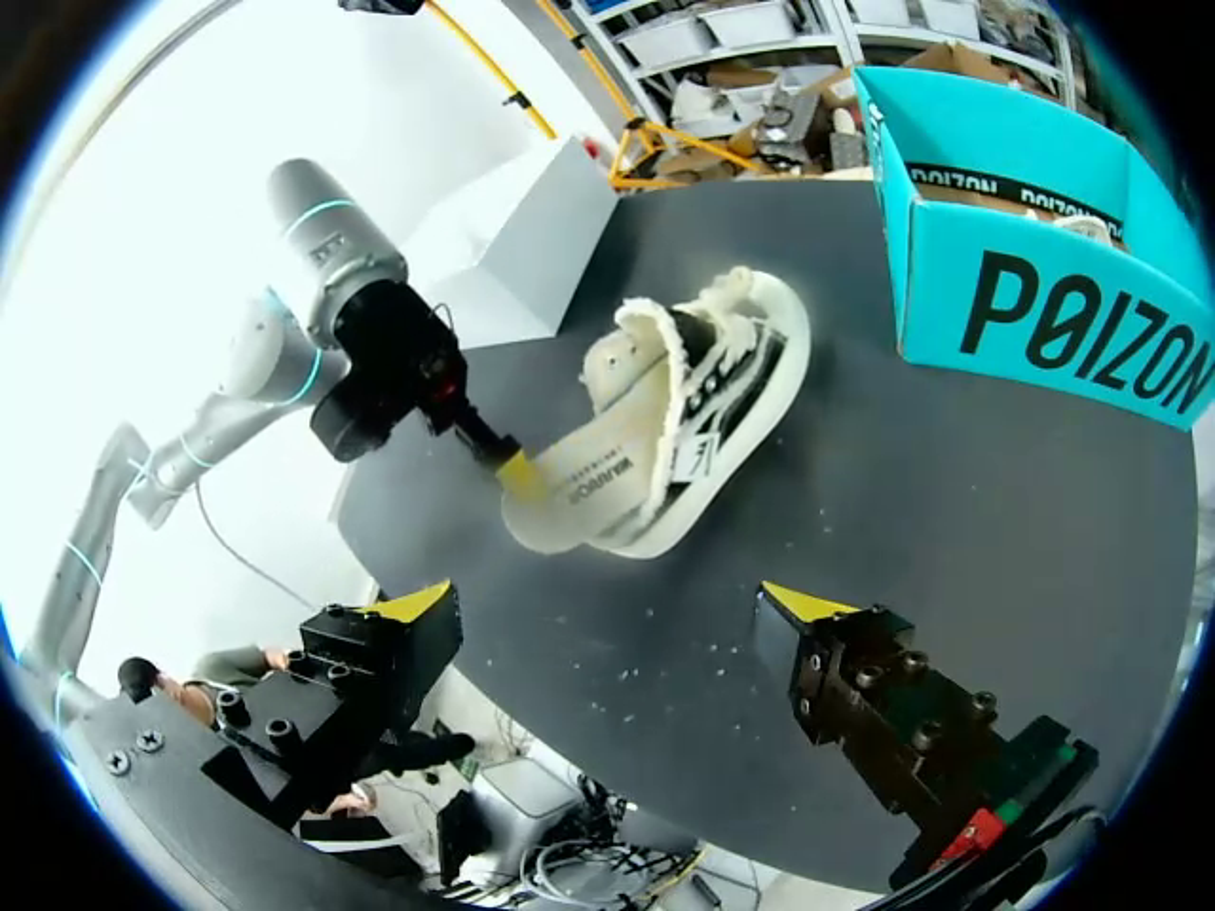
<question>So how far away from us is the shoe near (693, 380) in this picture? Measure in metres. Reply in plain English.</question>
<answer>The camera sees the shoe near (693, 380) at a depth of 0.238 m.</answer>
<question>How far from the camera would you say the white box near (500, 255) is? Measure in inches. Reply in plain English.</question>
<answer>Along the camera's viewing axis, the white box near (500, 255) is 15.4 in out.</answer>
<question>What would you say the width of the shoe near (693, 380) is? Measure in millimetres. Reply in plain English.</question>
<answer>Side to side, the width of the shoe near (693, 380) is about 132 mm.</answer>
